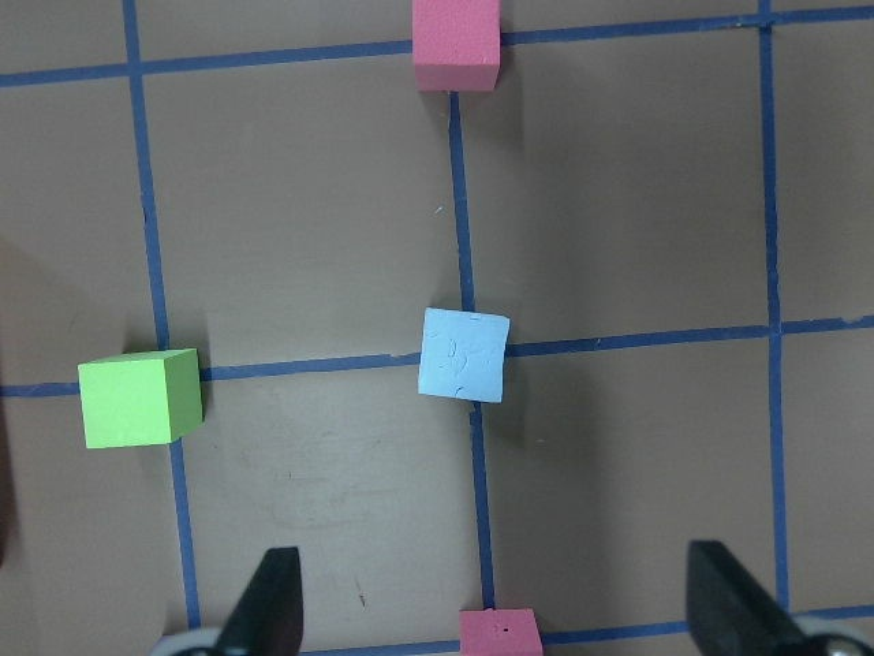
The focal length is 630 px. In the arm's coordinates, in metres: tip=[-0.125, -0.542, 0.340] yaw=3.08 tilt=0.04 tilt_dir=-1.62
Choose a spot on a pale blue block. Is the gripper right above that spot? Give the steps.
Pale blue block: pixel (462, 342)
Spot straight below the gripper: (458, 382)
Offset right in the image ≈ 0.003 m
Offset up in the image ≈ 0.029 m
Image right, in the arm's axes = (cos(yaw), sin(yaw)) = (cos(3.08), sin(3.08)) = (-0.998, 0.062)
Image up, in the arm's axes = (-sin(yaw), cos(yaw)) = (-0.062, -0.998)
Move = offset right × image right + offset up × image up = 0.003 × (-0.998, 0.062) + 0.029 × (-0.062, -0.998) = (-0.005, -0.029) m
Target = tip + move = (-0.125, -0.542) + (-0.005, -0.029) = (-0.130, -0.571) m
Length of the move = √((-0.005)² + (-0.029)²) = 0.029 m
Lined up (within 0.02 m)? 0.029 ≥ 0.02, so no
